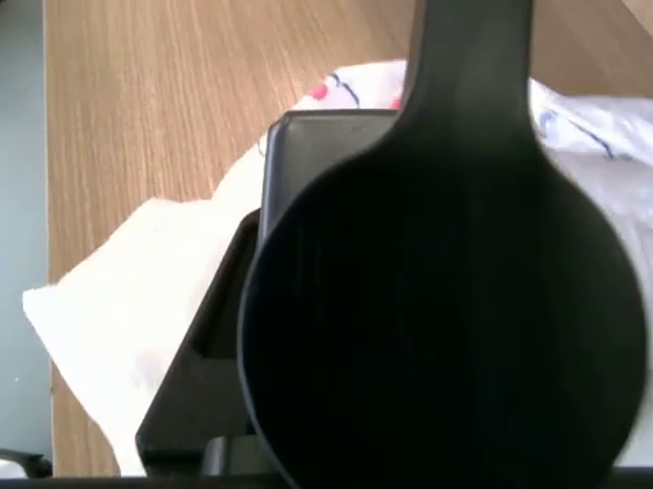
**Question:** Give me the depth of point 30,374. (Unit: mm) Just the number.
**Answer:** 954

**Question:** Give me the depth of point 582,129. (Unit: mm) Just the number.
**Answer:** 213

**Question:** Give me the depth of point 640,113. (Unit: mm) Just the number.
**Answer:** 198

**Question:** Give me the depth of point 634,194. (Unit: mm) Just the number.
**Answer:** 219

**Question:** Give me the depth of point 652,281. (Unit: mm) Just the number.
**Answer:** 238

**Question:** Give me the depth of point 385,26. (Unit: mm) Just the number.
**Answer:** 355

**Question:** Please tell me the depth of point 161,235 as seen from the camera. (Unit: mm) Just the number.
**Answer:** 226

